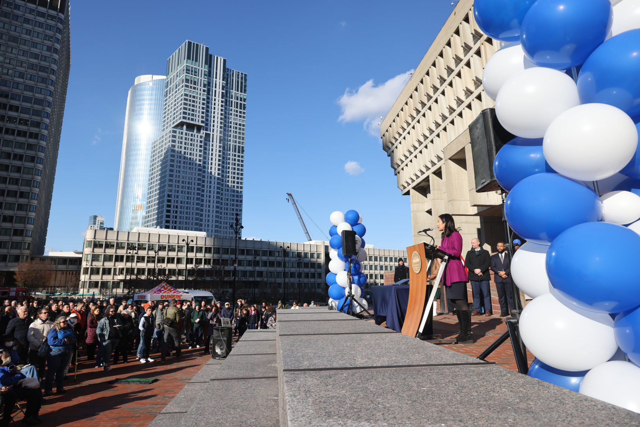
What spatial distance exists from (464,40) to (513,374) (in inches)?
1227

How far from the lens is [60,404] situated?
8.25 meters

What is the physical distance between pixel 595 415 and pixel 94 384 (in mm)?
12004

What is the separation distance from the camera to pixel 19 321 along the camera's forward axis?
9226 mm

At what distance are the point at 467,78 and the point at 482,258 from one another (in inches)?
931

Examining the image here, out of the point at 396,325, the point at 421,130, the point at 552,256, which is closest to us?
the point at 552,256

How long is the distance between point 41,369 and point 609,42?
12.4 metres

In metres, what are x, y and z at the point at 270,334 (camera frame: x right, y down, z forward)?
(-1.31, 3.16, 9.93)

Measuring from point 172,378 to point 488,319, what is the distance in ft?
29.5

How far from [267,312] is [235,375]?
16.1 m

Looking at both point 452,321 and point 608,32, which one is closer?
point 608,32

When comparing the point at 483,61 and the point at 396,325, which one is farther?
the point at 483,61

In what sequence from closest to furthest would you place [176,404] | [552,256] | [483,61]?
[552,256], [176,404], [483,61]

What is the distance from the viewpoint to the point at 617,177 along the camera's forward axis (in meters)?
3.39

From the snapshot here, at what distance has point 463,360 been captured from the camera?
7.23 ft

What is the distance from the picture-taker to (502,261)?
1098 cm

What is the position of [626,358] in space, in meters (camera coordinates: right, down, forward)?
(2.24, 1.06, 2.86)

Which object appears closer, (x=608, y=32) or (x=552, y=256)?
(x=552, y=256)

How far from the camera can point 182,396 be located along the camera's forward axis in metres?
5.18

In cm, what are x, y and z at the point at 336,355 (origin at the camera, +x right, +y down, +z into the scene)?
(11, 91, 245)

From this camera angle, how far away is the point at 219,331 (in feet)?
38.8

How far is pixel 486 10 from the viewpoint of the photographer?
404 cm

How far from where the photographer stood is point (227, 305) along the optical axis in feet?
65.0
